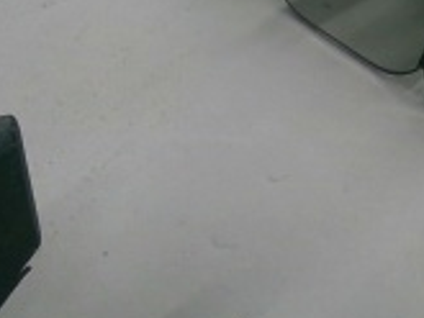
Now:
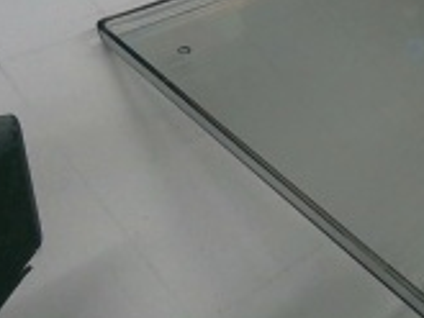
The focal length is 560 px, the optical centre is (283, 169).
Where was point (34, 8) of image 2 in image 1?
out of view
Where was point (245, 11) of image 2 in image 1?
out of view
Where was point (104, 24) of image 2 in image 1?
out of view
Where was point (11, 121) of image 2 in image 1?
on the gripper
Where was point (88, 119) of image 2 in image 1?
out of view
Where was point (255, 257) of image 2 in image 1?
out of view
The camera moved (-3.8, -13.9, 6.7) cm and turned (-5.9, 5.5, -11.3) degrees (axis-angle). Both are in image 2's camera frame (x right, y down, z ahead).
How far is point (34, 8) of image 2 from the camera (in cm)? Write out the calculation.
In image 1: out of view, so can't triangulate
Depth by eye ~ 14.3 cm
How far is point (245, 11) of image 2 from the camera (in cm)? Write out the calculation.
In image 1: out of view, so can't triangulate
Depth by eye ~ 16.5 cm
